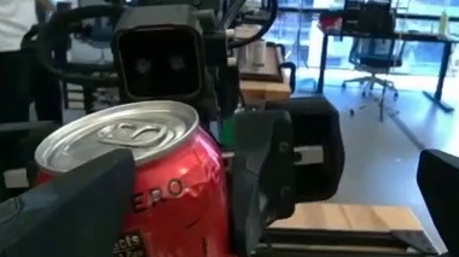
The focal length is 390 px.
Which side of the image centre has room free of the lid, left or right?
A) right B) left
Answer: A) right
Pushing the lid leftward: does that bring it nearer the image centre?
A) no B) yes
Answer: A) no
